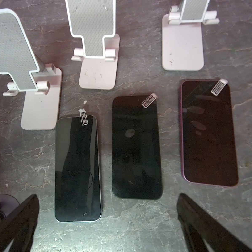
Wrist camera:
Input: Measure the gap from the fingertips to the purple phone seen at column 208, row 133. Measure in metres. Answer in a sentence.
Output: The straight-line distance between the gripper tips and the purple phone seen at column 208, row 133 is 0.19m.
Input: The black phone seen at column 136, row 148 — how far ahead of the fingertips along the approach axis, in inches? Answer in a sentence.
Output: In the pointing direction, the distance still to close between the jaws and the black phone seen at column 136, row 148 is 4in.
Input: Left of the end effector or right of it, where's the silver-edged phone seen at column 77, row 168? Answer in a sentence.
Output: From the hand's current position, the silver-edged phone seen at column 77, row 168 is to the left.
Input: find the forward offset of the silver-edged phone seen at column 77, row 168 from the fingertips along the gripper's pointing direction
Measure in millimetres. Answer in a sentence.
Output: Ignoring sideways offset, the silver-edged phone seen at column 77, row 168 is ahead of the fingertips along the gripper's axis by 104mm.
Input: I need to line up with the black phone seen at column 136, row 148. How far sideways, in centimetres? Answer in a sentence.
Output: I need to move sideways to line up with the black phone seen at column 136, row 148, and the move is 5cm right.
